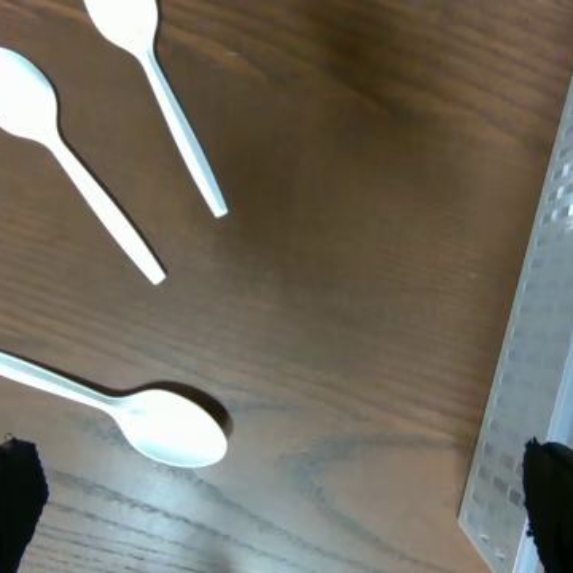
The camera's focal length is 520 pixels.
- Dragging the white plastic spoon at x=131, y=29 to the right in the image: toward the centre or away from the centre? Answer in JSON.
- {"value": "toward the centre"}
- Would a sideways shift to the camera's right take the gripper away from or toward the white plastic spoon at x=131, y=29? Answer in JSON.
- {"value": "away from"}
